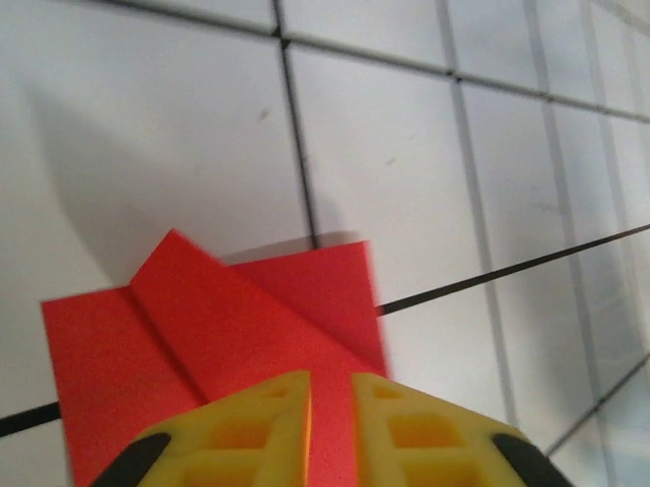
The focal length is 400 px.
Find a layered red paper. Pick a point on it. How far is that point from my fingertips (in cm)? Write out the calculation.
Where the fingertips would meet: pixel (329, 392), depth ≈ 9.4 cm
Layered red paper: pixel (199, 329), depth ≈ 10.8 cm
Ahead = object depth − fingertip depth = 10.8 − 9.4 = 1.4 cm
Right of the fingertips ≈ -3.5 cm
Down from the fingertips ≈ -1.2 cm
Straight-line distance = √(ahead² + right² + down²) = √(1.4² + (-3.5)² + (-1.2)²) = 4.0 cm
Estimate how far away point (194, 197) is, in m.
0.11
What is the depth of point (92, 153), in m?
0.10
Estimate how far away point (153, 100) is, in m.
0.11
